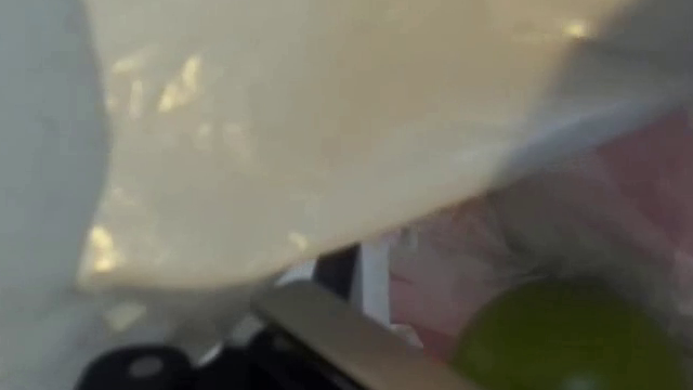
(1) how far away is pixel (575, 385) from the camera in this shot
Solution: Close to 18.4 cm.
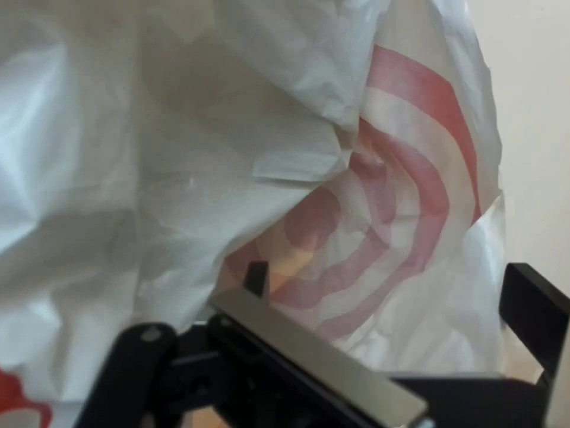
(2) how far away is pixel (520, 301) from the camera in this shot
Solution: Close to 14.6 cm.
